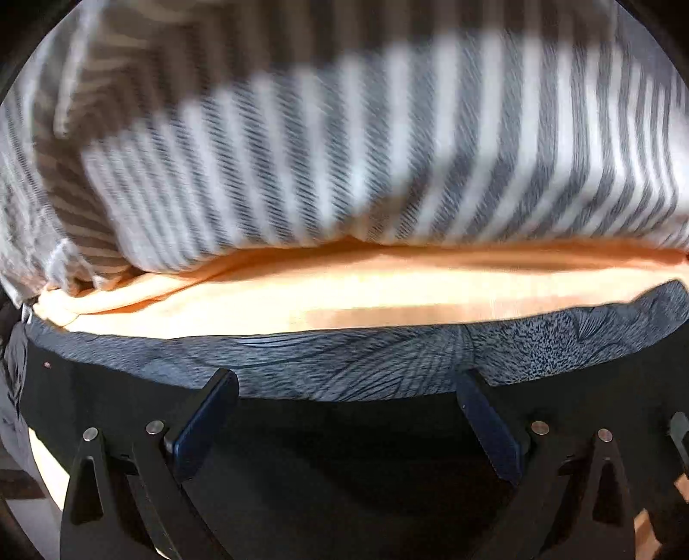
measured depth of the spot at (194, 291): 0.168 metres
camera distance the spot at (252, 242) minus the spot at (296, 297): -0.030 metres
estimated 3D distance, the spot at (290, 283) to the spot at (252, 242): 0.039 metres
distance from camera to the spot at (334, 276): 0.137 metres
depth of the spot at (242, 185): 0.088 metres
